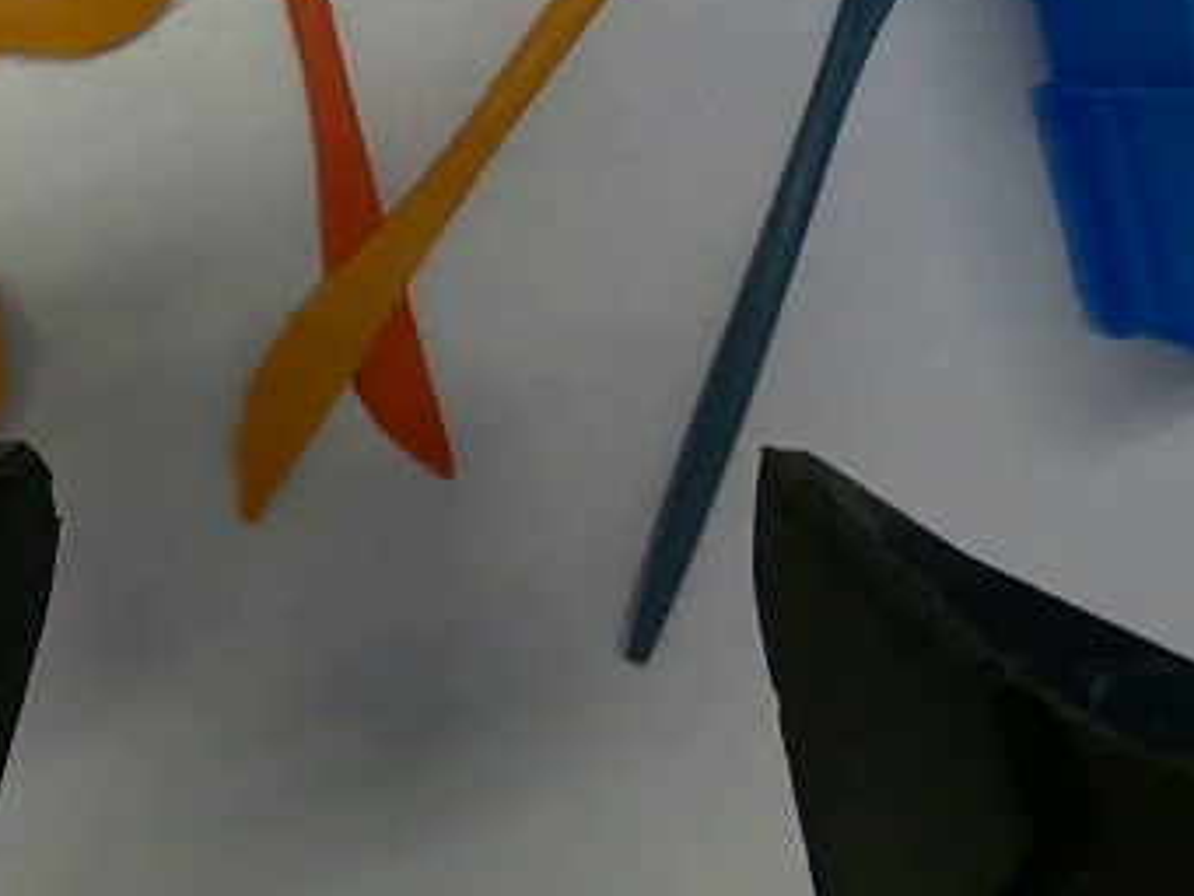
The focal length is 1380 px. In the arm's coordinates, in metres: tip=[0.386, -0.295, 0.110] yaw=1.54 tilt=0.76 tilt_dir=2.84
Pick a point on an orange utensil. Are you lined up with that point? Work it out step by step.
Orange utensil: pixel (397, 383)
Going straight down, the gripper lands at: (290, 340)
Gap right in the image: about 0.019 m
Gap up in the image: about -0.009 m
Image right, in the arm's axes = (cos(yaw), sin(yaw)) = (cos(1.54), sin(1.54)) = (0.031, 1.000)
Image up, in the arm's axes = (-sin(yaw), cos(yaw)) = (-1.000, 0.031)
Move = gap right * image right + gap up * image up = 0.019 * (0.031, 1.000) + (-0.009) * (-1.000, 0.031) = (0.010, 0.019) m
Goal = tip + move = (0.386, -0.295) + (0.010, 0.019) = (0.396, -0.276) m
Length of the move = sqrt(0.010^2 + 0.019^2) = 0.021 m
Lined up (within 0.02 m)? 0.021 >= 0.02, so no
